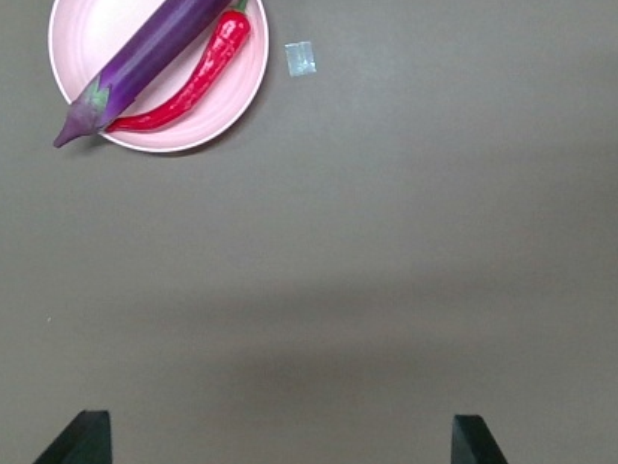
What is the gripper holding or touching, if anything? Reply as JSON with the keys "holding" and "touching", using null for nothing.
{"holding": null, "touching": null}
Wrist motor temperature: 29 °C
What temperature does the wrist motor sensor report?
29 °C
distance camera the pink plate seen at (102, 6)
20.8 in
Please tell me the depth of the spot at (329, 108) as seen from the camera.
21.2 in
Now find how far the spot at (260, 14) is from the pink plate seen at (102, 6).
5.9 in
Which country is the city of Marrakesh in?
Morocco
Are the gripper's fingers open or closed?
Open
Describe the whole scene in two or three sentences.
A pink plate holding a purple eggplant and a red chili pepper sits at the top left of a plain grey surface. A small shiny, clear-looking scrap lies to the right of the plate. Two dark gripper fingers show at the bottom edge, and the rest of the surface is mostly bare.
